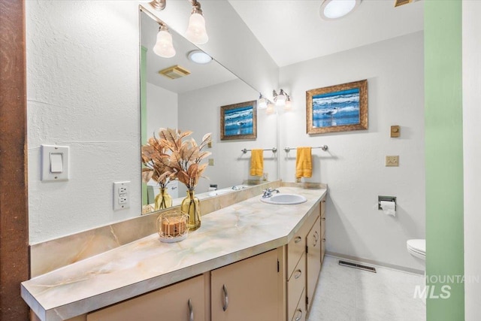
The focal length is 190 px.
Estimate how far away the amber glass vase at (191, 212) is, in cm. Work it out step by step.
Opposite edges: (188, 189), (192, 231)
Actual size ≈ 22.0 cm
Apparent size = √((192 − 188)² + (231 − 189)²) = 42 px
Distance = focal length × actual size / apparent size = 190 × 22.0 / 42 = 99.5 cm
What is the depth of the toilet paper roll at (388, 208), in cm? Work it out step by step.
Opposite edges: (380, 206), (395, 206)
Actual size ≈ 16.0 cm
Apparent size = 395 − 380 = 15 px
Distance = focal length × actual size / apparent size = 190 × 16.0 / 15 = 202.7 cm
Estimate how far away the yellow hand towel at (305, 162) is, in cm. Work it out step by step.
Opposite edges: (303, 146), (303, 178)
Actual size ≈ 38.0 cm
Apparent size = 178 − 146 = 32 px
Distance = focal length × actual size / apparent size = 190 × 38.0 / 32 = 225.6 cm
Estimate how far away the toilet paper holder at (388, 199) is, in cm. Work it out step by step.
Opposite edges: (377, 203), (396, 203)
Actual size ≈ 19.8 cm
Apparent size = 396 − 377 = 19 px
Distance = focal length × actual size / apparent size = 190 × 19.8 / 19 = 198.0 cm
